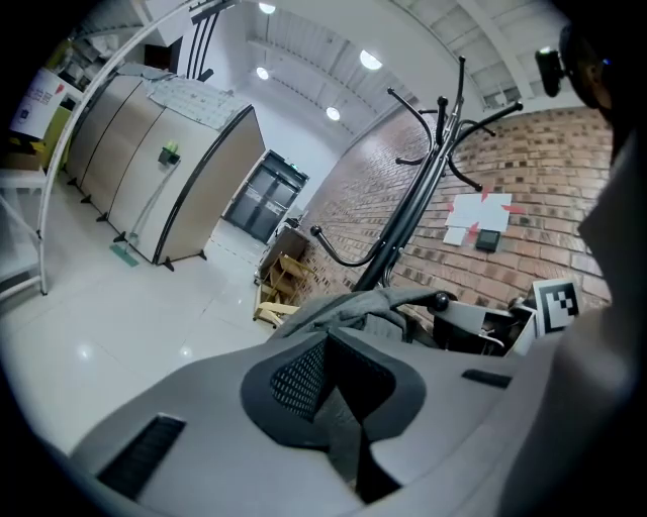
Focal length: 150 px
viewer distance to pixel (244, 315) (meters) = 1.4
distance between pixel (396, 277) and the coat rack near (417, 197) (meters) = 0.6
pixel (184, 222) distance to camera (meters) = 1.1
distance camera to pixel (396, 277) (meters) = 0.7
